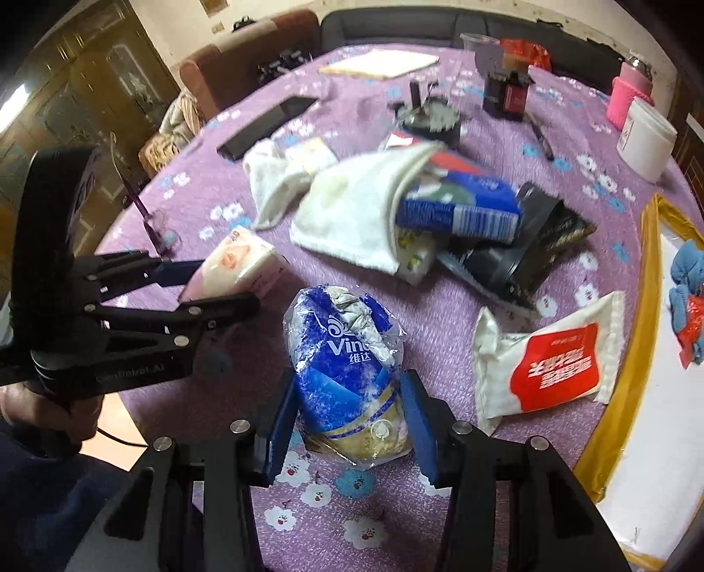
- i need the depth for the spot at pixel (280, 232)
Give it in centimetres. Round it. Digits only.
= 23
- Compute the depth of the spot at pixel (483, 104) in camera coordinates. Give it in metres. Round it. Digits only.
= 0.24
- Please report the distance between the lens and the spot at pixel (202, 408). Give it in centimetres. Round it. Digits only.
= 17
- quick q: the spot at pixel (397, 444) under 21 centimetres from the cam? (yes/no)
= Yes
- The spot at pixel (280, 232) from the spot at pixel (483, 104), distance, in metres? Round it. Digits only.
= 0.30
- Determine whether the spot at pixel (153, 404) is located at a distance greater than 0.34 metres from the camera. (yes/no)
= No
